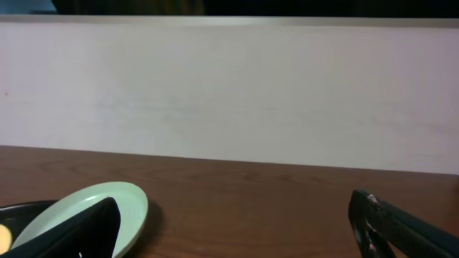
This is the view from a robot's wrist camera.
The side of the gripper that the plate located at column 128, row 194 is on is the left.
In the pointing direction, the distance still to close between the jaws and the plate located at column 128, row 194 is 25.2 centimetres.
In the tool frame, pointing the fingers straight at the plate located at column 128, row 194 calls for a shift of 17.8 centimetres left and 20.7 centimetres down.
